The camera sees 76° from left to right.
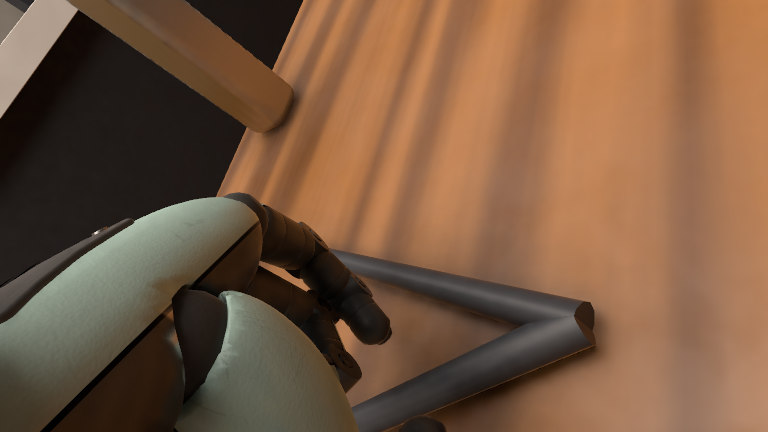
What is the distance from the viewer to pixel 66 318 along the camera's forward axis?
0.06 meters

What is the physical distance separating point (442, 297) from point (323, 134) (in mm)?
165

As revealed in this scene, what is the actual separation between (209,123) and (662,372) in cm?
203.7

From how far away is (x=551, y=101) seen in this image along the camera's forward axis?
7.20 inches

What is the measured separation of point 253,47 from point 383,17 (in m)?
2.02

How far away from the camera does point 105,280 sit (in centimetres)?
6.8

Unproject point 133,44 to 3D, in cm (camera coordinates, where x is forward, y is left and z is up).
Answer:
(30.0, 15.1, 10.4)

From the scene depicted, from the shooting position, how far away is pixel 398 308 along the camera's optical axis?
7.28 inches

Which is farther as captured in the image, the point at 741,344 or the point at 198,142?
the point at 198,142

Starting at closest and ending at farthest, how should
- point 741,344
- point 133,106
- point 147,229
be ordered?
point 147,229, point 741,344, point 133,106

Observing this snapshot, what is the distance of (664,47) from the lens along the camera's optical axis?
160mm

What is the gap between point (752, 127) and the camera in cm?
13.0

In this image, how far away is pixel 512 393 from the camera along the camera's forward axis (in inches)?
5.47

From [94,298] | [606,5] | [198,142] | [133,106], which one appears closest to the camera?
[94,298]

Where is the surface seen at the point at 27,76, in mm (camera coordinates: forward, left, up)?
(1466, 1053, 412)

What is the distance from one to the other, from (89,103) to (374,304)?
72.51 inches

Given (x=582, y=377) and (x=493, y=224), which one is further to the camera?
(x=493, y=224)

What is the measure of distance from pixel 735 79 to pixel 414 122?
129 mm

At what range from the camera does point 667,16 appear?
166 millimetres

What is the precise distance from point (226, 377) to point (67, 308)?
2.3 cm

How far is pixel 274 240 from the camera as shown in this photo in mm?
128

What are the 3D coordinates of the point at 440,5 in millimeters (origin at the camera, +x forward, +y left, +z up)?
(275, -31, 117)

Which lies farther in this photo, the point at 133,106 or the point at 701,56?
the point at 133,106
